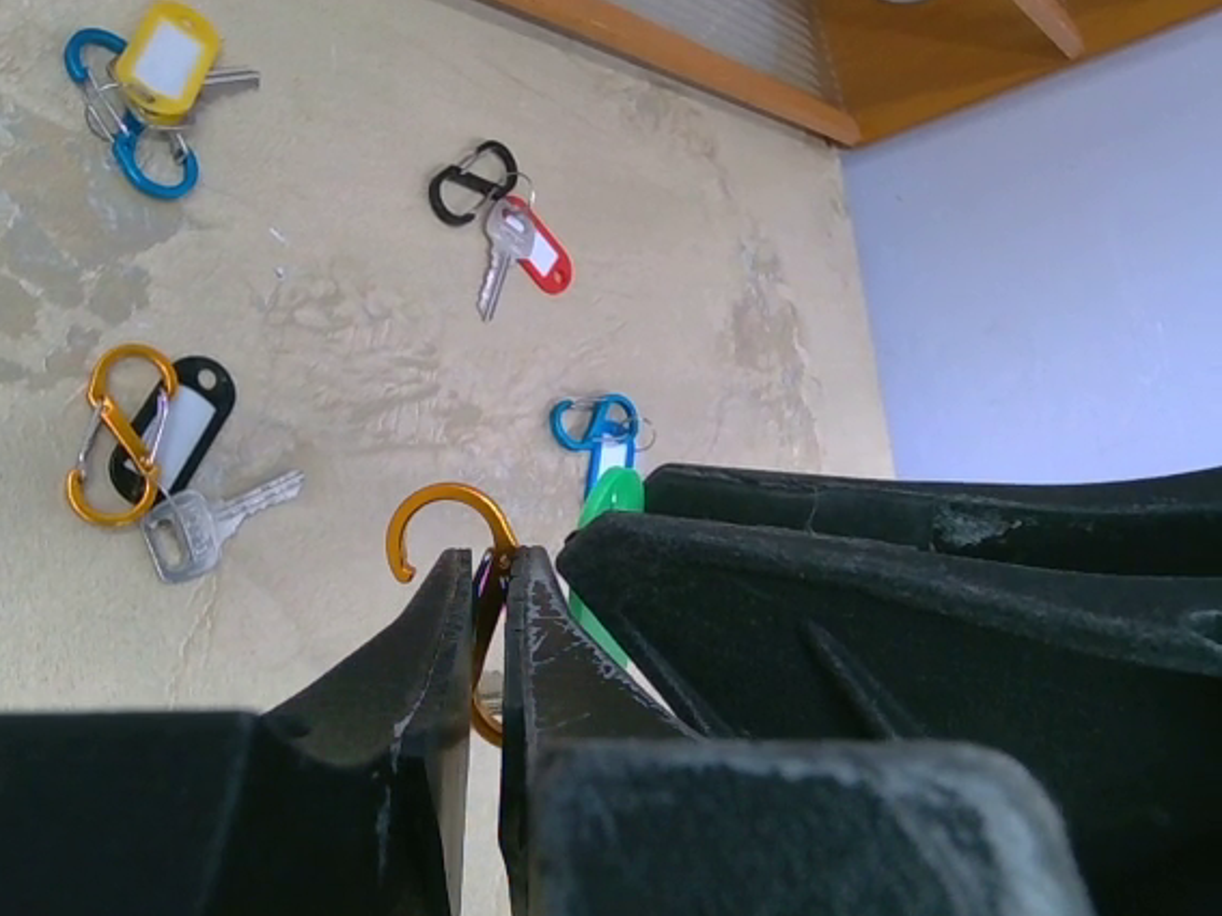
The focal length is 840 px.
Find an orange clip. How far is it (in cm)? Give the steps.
Location: (108, 412)
Opposite edges: (103, 523), (145, 345)
Span in the image = √((145 − 103)² + (523 − 345)²) = 183 px
True span ≈ 5.1 cm
Distance = focal length × true span / span in the image = 840 × 5.1 / 183 = 23.4 cm
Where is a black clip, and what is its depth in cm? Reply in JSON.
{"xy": [492, 190], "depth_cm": 34.4}
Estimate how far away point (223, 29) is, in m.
0.27
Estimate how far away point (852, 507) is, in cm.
13.1
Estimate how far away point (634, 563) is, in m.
0.12
